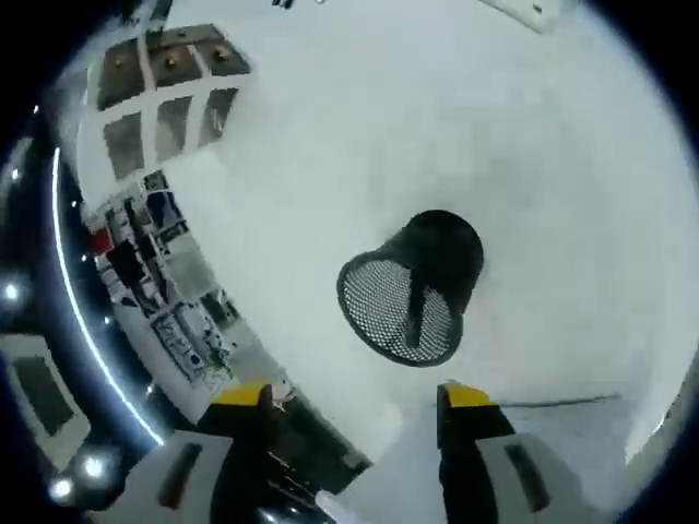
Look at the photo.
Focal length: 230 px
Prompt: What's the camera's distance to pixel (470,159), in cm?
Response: 14.3 centimeters.

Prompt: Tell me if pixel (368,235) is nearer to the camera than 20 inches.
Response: Yes.

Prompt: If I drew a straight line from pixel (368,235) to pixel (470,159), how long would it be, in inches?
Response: 5.3 inches.

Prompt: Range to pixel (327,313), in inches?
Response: 15.4 inches.

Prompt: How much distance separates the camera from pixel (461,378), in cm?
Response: 27.4 centimeters.

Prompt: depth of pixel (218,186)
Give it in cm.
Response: 39.2 centimeters.

